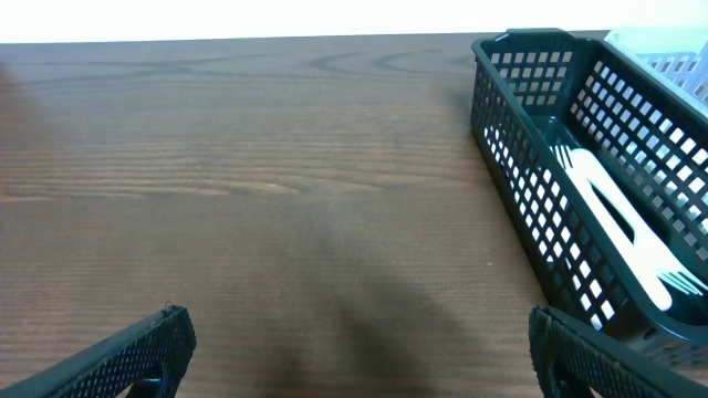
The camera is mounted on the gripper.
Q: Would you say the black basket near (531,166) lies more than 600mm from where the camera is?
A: No
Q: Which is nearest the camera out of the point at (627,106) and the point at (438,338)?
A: The point at (438,338)
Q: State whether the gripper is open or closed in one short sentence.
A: The gripper is open.
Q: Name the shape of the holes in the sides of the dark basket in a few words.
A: Small squares or diamonds
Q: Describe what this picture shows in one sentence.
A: A dark plastic basket holding pale forks sits on a brown wood-grain surface, next to part of a lighter basket, with two black gripper fingers at the bottom of the view.
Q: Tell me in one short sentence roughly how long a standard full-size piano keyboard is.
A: A full-size piano keyboard is a little over 1.2 metres long.
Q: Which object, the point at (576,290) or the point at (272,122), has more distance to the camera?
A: The point at (272,122)
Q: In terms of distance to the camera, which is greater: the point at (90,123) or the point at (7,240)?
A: The point at (90,123)
